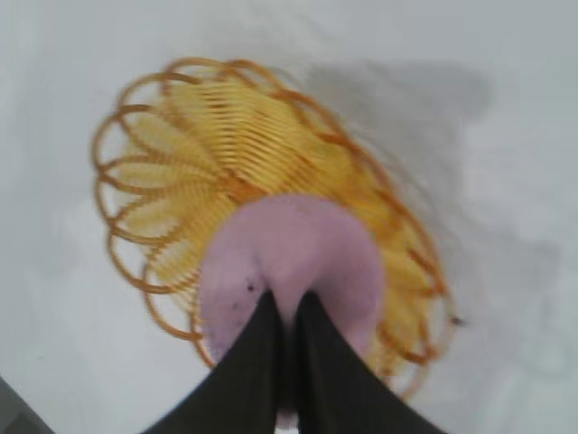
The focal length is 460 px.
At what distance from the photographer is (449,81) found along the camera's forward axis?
0.232 m

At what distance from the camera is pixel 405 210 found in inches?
9.56

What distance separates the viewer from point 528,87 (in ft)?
0.737

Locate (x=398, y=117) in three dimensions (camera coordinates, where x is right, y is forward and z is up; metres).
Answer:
(0.055, 0.238, 0.046)

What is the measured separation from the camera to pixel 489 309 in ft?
0.793

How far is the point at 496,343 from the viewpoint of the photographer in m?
0.243

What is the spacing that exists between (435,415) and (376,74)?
0.185m

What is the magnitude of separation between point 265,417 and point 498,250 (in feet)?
0.656

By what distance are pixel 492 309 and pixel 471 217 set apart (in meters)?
0.049

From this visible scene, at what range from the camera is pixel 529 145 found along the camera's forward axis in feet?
0.748

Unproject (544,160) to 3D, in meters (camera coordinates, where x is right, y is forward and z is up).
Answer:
(0.123, 0.227, 0.023)

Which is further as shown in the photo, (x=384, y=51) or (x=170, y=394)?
(x=170, y=394)

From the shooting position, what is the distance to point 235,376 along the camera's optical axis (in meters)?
0.081

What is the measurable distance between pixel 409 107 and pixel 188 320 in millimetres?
175

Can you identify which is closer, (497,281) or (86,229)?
(497,281)

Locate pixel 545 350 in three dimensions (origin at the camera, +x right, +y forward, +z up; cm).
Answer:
(12.9, 23.8, -7.3)

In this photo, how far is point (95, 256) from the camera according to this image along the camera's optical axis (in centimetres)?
28.7

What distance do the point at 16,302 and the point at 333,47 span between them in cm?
25.5

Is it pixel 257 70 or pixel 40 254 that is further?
pixel 40 254

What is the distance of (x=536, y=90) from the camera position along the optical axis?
0.735 ft

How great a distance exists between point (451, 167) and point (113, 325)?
221 mm
